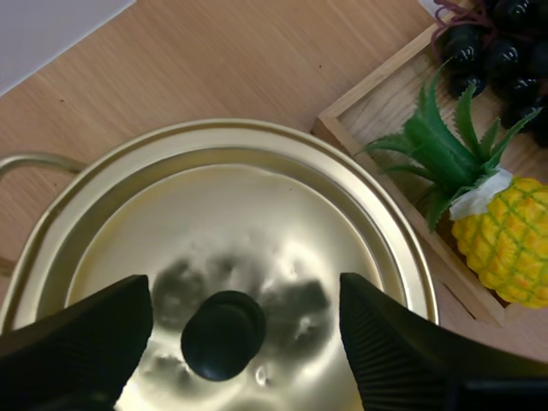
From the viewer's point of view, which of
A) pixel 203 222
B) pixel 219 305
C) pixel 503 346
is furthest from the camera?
pixel 503 346

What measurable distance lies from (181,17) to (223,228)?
171 millimetres

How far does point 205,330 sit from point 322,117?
0.137m

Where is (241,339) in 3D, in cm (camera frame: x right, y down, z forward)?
(-1.2, 4.3, 10.6)

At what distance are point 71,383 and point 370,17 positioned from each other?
259 millimetres

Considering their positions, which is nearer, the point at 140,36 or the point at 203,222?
the point at 203,222

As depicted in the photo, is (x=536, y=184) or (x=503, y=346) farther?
(x=503, y=346)

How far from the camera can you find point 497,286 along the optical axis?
0.168 m

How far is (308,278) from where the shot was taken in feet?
0.445

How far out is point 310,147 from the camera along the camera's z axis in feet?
0.467

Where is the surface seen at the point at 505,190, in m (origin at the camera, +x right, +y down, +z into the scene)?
(0.109, -0.006, 0.160)

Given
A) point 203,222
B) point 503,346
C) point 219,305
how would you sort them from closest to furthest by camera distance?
point 219,305 → point 203,222 → point 503,346

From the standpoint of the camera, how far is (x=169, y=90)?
22.0 centimetres

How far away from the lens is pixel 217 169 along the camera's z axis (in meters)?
0.145

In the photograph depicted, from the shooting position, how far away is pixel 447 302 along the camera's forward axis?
8.22 inches

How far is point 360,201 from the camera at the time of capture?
0.465 feet

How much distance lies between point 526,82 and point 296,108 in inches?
5.44

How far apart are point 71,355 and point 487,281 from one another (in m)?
0.182

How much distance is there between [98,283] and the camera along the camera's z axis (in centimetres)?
13.5

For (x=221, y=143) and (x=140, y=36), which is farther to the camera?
(x=140, y=36)

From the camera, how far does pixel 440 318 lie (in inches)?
8.15

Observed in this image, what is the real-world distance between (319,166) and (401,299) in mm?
65

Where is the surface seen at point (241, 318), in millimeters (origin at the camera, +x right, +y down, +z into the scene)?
(-12, 38, 108)
